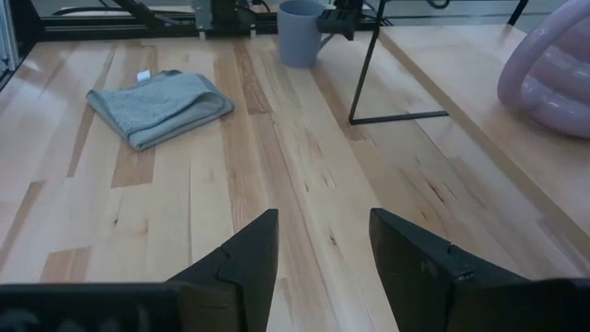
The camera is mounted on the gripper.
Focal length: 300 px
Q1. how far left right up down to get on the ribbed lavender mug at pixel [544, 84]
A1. Right 17.7 centimetres and up 3.6 centimetres.

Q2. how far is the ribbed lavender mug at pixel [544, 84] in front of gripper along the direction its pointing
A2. 13.6 centimetres.

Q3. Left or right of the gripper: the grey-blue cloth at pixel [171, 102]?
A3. Left.

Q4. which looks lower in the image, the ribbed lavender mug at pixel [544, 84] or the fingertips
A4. The fingertips.

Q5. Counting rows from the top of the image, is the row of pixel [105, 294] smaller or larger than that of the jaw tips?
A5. Larger.

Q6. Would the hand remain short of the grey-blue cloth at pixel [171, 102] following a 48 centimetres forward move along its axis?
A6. No.

